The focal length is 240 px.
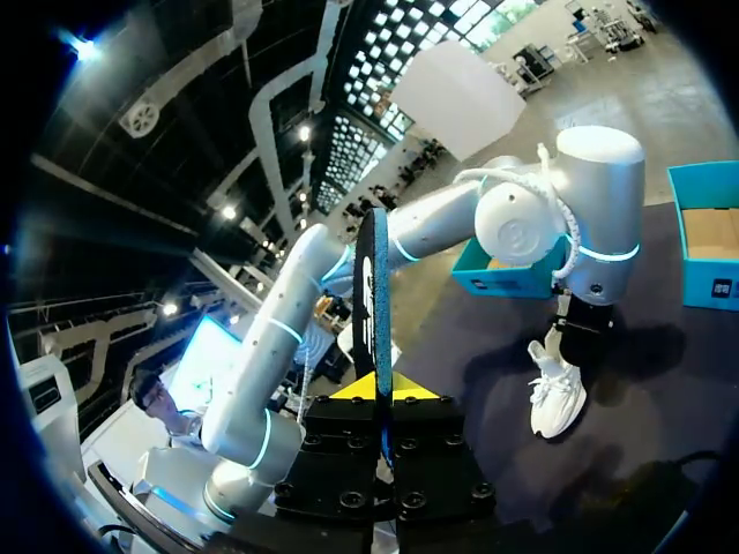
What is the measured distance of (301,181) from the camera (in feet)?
23.454

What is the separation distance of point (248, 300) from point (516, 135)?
7.742m

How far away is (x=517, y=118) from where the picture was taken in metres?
4.204

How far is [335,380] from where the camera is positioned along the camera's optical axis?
3444mm

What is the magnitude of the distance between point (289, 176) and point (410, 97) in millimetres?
4559

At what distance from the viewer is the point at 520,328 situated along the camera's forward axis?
2.023 ft

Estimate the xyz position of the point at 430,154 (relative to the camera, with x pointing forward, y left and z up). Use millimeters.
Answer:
(6737, -1386, 4058)

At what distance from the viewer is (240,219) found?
6.465m

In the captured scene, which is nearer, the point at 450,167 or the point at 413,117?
the point at 413,117

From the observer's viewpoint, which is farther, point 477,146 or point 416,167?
point 416,167

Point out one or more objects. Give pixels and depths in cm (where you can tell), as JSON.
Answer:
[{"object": "insole", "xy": [379, 300]}, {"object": "shoe", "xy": [557, 392], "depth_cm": 33.5}]

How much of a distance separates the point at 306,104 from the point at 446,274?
248.33 inches

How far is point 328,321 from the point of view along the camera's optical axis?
461.1 cm

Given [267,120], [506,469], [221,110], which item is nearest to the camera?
[506,469]

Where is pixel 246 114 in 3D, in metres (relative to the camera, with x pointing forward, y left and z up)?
(3.927, 3.231, 3.930)

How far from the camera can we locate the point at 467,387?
64.3 cm

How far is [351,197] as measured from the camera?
23.582 feet

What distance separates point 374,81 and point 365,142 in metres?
2.148
